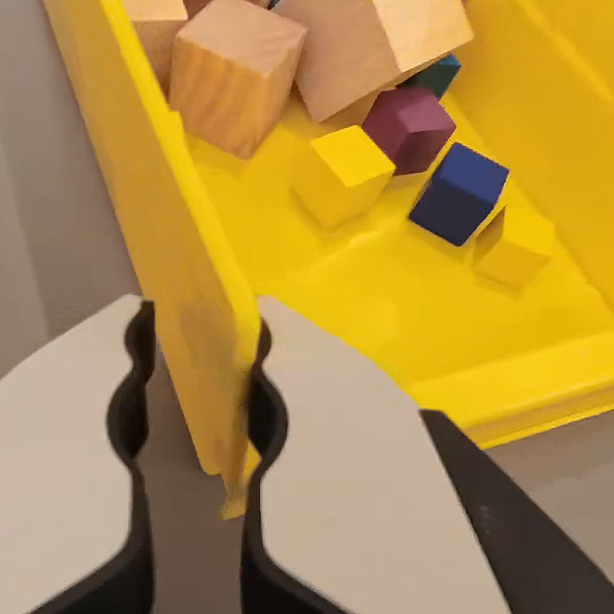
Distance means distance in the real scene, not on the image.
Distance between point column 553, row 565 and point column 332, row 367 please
Best guess: 4.3 centimetres.

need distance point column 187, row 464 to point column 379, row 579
Estimated: 12.3 centimetres.

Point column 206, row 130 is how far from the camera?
Roughly 25.0 centimetres.

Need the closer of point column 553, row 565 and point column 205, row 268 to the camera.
It's point column 553, row 565.

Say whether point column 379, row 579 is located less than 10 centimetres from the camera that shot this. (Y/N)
Y.

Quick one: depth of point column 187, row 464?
18.2 centimetres from the camera.

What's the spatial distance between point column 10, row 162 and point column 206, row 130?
Around 7.9 centimetres, point to point.

